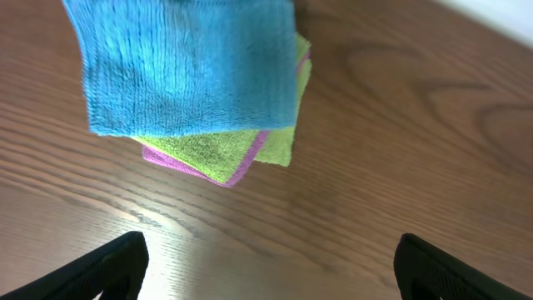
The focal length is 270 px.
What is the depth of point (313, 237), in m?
0.329
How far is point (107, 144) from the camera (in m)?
0.286
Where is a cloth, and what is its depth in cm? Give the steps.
Position in the image: (189, 61)
Edges: (83, 68), (293, 68)
Size in pixels = 293 - 83 = 210 px
Physical size ≈ 15.4 cm
Distance from the camera = focal length * physical size / size in pixels = 270 * 15.4 / 210 = 19.8 cm
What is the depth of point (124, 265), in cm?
8.5
